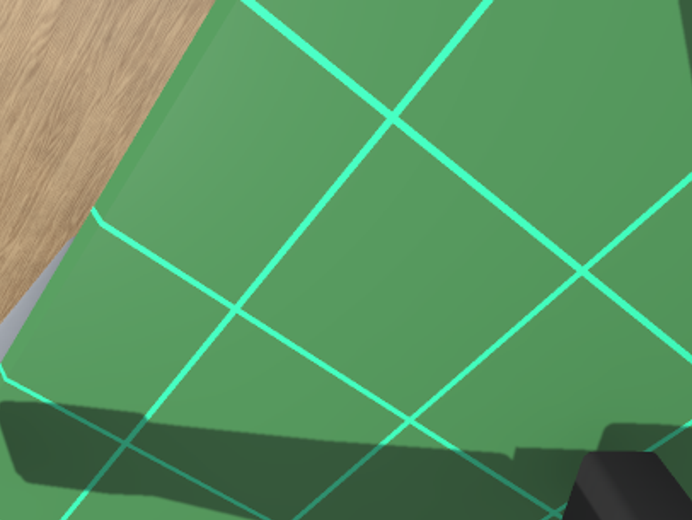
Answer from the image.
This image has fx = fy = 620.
Centering the tool tip on the spot at pixel x=491, y=149 calls for a sideways translation of 2.5 cm to the right.
Relative to where the gripper currently aims, the spot at pixel x=241, y=79 lies 0.4 cm to the left and 5.7 cm up.
For the TCP to aim directly at the spot at pixel x=208, y=89, the required in-plane correction is 0.8 cm to the left and 5.6 cm up.
Only counting the approach direction, the spot at pixel x=491, y=149 is forward of the fingertip plane by 0.7 cm.
The fingertips would draw even with the spot at pixel x=241, y=79 after a forward move of 0.8 cm.
The TCP, moving up or down in the tool frame to center on the spot at pixel x=491, y=149, needs to go 4.9 cm up.
